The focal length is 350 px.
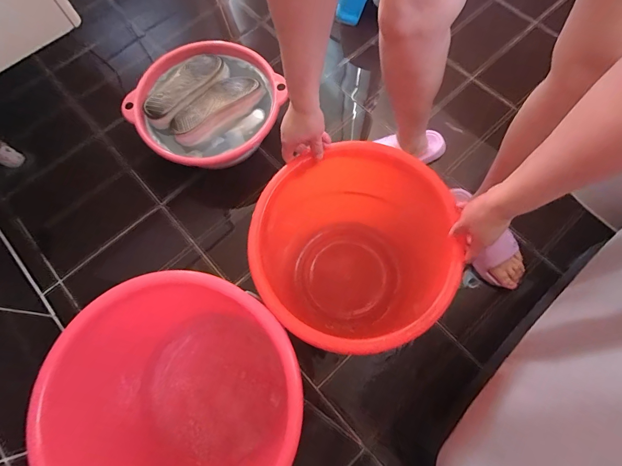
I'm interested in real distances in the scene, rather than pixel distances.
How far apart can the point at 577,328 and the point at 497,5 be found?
1.178 metres

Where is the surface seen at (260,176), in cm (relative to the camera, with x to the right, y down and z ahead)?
(-16.2, -18.0, 109.7)

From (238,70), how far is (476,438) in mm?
951

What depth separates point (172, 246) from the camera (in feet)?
4.330

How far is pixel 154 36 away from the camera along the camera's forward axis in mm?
1339

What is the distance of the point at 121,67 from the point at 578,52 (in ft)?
4.477

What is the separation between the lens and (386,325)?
77.1cm

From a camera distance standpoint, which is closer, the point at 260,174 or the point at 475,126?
the point at 260,174

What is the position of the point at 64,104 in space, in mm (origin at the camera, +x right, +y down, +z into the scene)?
(-753, -393, 1056)

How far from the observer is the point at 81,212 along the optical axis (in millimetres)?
936

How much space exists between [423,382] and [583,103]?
0.656 m

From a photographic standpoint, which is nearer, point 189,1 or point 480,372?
point 480,372

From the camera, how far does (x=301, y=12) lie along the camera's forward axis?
37.1 cm

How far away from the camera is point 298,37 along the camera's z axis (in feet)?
1.290

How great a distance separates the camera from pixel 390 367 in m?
0.823

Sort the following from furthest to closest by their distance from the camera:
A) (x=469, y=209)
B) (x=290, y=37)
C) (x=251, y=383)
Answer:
1. (x=251, y=383)
2. (x=469, y=209)
3. (x=290, y=37)

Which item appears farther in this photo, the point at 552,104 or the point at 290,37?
the point at 552,104

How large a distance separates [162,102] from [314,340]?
0.691 meters

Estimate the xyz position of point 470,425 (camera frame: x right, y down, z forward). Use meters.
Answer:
(0.242, 0.293, 0.527)

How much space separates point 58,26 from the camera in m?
0.647

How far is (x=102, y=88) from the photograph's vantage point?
3.837 ft

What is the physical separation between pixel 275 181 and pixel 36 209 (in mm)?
711

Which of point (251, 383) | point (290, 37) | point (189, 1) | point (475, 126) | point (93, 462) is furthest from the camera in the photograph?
point (475, 126)
